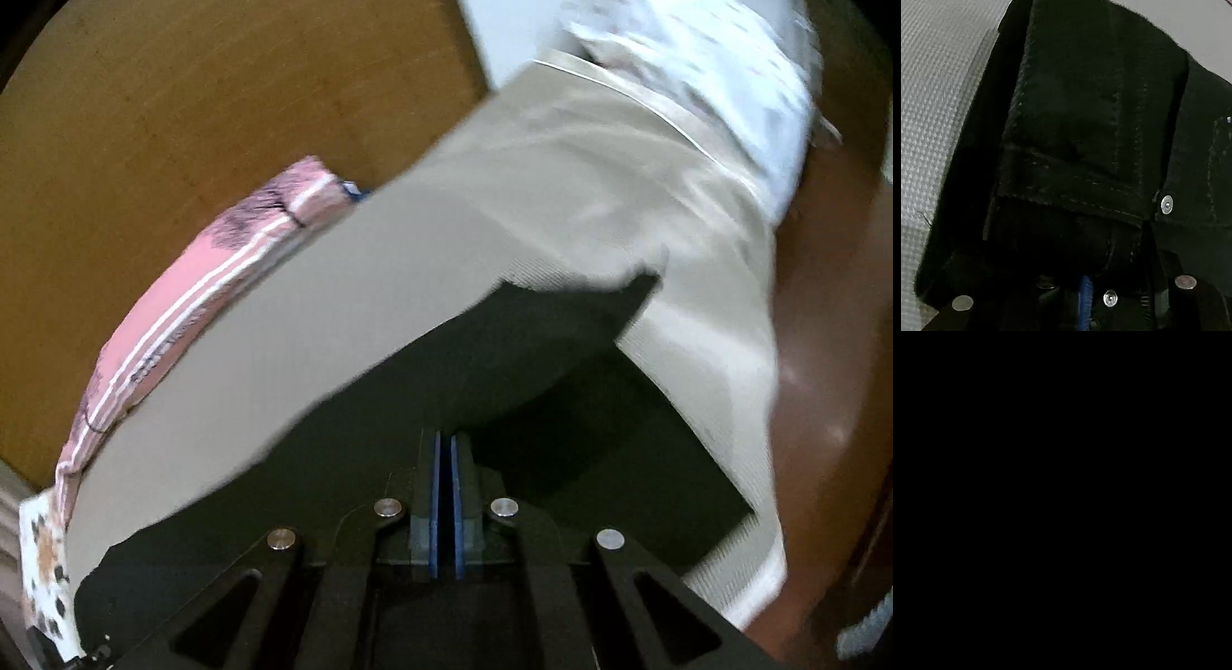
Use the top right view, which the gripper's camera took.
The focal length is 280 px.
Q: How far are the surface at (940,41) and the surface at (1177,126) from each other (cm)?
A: About 15.5 centimetres.
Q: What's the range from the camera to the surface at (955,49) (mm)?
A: About 158 millimetres.
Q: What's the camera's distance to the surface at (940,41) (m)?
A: About 0.155 metres.
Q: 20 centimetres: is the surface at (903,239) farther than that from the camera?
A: No.
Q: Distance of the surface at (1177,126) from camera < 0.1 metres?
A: No.
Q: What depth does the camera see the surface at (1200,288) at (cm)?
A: About 6.6 centimetres.
